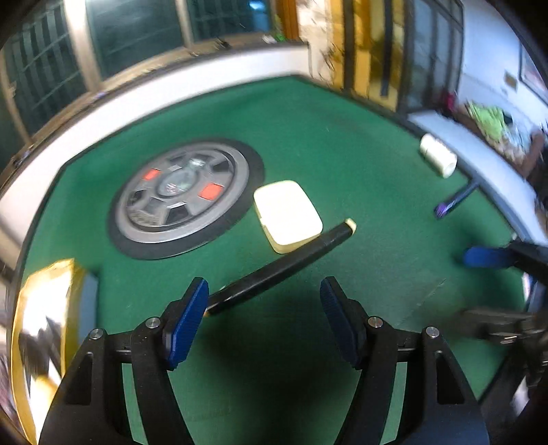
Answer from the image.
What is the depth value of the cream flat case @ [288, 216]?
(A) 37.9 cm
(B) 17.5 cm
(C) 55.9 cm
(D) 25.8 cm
(B)
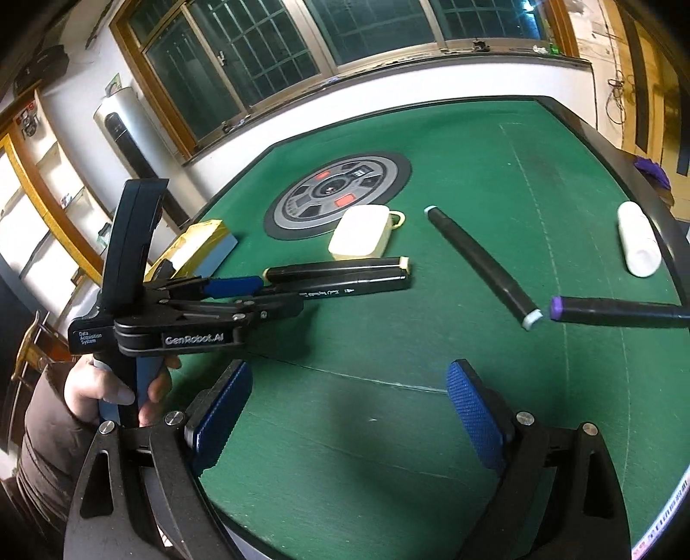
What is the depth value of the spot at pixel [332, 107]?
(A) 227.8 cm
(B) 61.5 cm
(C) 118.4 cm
(C)
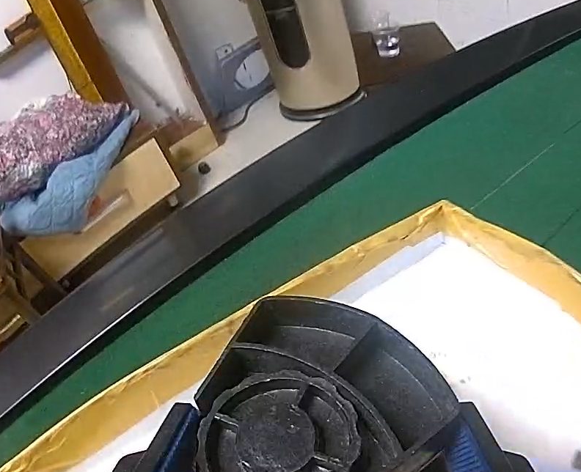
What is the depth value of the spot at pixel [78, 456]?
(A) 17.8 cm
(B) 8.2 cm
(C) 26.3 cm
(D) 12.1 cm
(A)
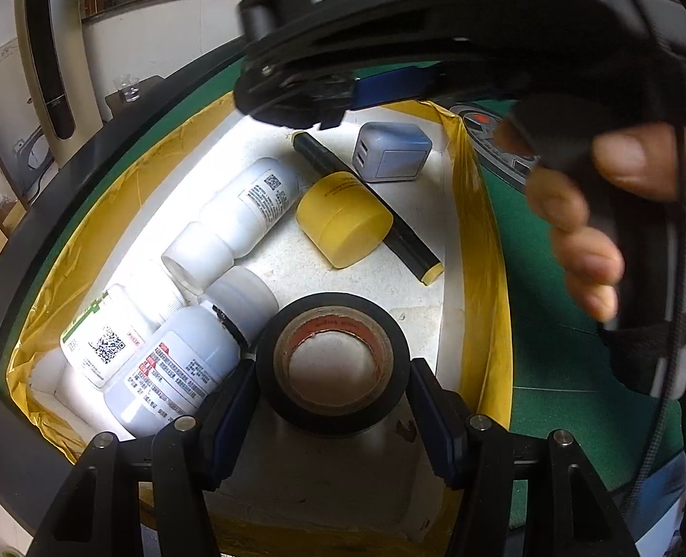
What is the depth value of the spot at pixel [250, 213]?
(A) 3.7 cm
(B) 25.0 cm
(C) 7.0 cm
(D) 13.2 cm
(D)
